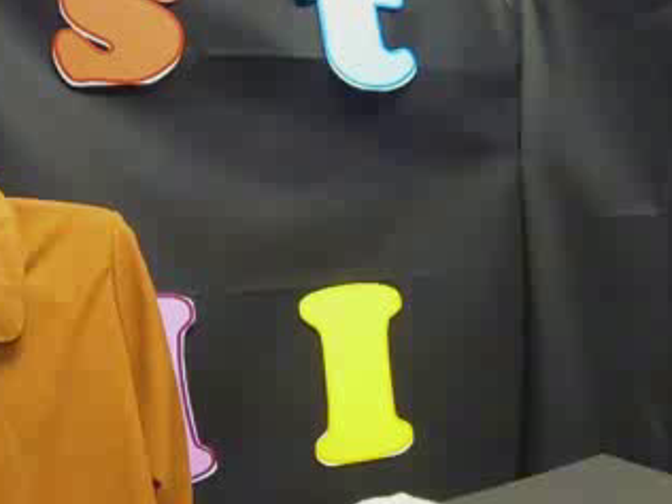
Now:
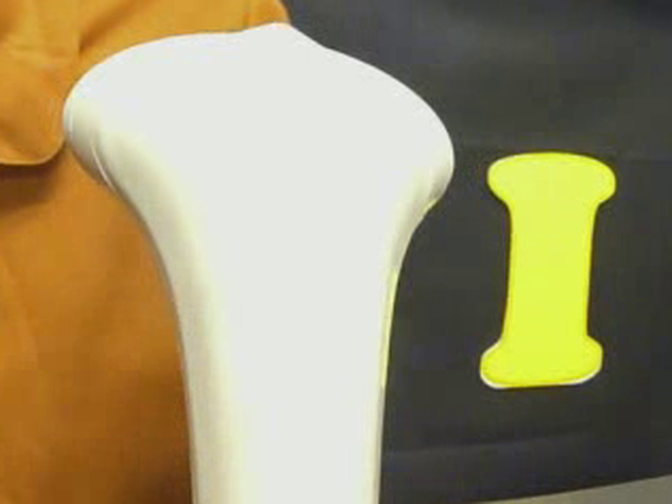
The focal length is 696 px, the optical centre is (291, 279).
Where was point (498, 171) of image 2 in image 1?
[307, 305]
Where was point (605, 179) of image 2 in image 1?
[392, 297]
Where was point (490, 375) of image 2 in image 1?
[324, 457]
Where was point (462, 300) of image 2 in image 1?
[292, 407]
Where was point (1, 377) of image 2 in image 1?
out of view
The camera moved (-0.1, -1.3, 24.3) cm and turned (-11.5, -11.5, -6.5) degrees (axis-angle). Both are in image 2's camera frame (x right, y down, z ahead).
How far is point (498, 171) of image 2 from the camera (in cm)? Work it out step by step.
Same point in image 1: (307, 305)
Lens distortion: too large to triangulate
Estimated depth ≈ 74.8 cm
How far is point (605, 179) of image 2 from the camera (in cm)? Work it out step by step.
Same point in image 1: (392, 297)
Lens distortion: too large to triangulate
Estimated depth ≈ 77.3 cm
